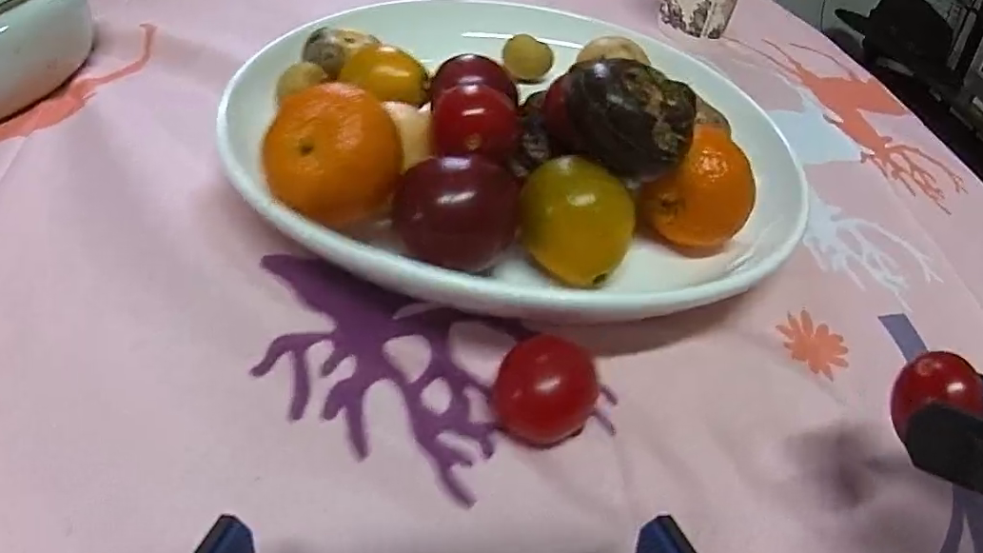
**Given a 1 cm finger opening, is the dark red tomato at (x=546, y=389) too wide? True or false?**
true

**relative to the camera, is the white plate at (x=646, y=294) farther or closer than the white jar?**
closer

**For a robot that picked up the white plate at (x=646, y=294), which way would it carry it to reach the white jar, left or right in the frame?**
left

**In the picture, is the dark red tomato at (x=546, y=389) further left or further right than the white jar?**
right

**Taking the white plate at (x=646, y=294) as the starting point, is the dark red tomato at (x=546, y=389) up or down in the frame?**
down

**To bring the white jar over to the dark red tomato at (x=546, y=389), does the robot need to move it down or up in the image?**
down

**Judging by depth from the camera, is the white jar farther or closer than the dark red tomato at (x=546, y=389)?**
farther

